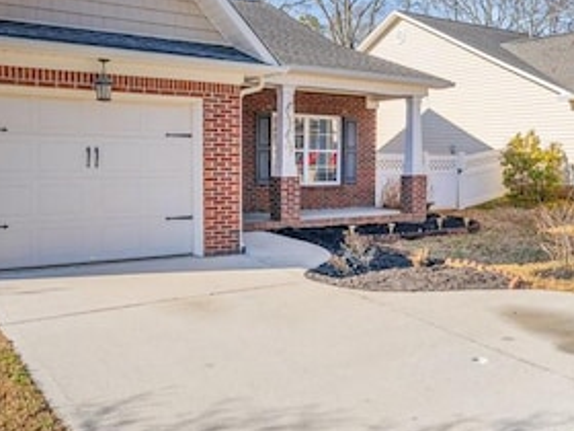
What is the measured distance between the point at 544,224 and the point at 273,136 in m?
5.39

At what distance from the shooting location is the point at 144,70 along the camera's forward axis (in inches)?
339

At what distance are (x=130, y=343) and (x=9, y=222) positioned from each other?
369 cm

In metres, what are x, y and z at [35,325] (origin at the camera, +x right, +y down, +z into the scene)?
(-2.15, 0.94, 5.94)

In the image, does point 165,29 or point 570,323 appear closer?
point 570,323

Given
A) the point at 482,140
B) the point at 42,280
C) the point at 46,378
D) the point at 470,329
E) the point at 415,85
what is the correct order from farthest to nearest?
1. the point at 482,140
2. the point at 415,85
3. the point at 42,280
4. the point at 470,329
5. the point at 46,378

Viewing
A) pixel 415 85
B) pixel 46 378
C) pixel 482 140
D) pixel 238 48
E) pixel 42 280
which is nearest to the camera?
pixel 46 378

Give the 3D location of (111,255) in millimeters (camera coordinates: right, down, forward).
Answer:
(-2295, 511, 8933)

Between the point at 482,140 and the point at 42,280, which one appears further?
the point at 482,140

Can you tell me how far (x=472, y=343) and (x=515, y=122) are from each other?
14.7m

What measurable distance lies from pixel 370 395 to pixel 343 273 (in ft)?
11.8

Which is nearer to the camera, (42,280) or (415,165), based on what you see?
(42,280)

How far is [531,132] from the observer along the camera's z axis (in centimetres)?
1621

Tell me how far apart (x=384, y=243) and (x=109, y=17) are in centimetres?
536

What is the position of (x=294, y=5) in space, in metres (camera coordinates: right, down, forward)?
(0.40, -9.77, 29.42)

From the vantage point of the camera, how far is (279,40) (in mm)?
12868

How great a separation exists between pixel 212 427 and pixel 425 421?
1231 mm

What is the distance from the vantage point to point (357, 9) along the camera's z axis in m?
30.3

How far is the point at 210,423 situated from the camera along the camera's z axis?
3.86 metres

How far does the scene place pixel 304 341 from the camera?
538 centimetres

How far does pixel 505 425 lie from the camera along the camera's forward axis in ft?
12.1

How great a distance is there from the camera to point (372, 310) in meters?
6.28

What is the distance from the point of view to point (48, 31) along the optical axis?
8006 millimetres
